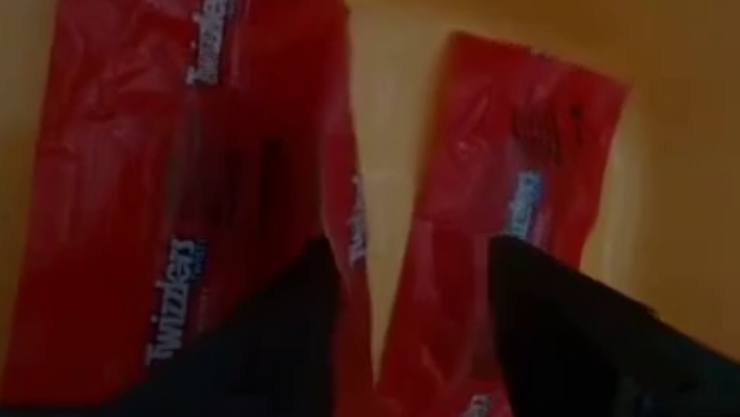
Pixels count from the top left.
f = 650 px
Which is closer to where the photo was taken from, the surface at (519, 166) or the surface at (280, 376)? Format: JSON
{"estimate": "surface at (280, 376)"}
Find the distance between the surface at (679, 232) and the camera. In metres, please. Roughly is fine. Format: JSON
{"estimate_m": 0.16}
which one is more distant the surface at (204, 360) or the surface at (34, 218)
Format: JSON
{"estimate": "surface at (34, 218)"}
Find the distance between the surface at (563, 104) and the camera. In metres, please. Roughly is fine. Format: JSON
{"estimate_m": 0.17}
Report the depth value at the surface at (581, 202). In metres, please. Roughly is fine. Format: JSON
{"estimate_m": 0.18}
